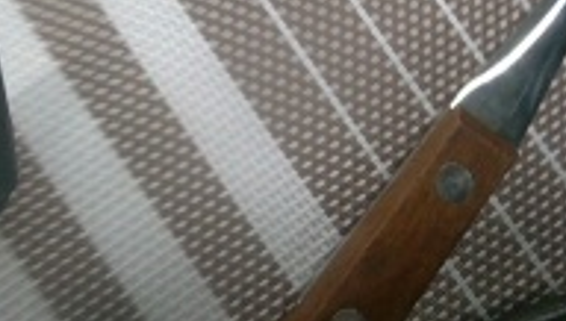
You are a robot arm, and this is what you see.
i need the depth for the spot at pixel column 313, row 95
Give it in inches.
4.3

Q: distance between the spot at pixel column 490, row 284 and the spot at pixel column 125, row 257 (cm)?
6.1

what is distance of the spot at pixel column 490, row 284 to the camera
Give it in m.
0.110

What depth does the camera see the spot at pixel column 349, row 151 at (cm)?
10.9

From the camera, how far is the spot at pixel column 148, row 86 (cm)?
10.7

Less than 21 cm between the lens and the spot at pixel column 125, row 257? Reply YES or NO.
YES.

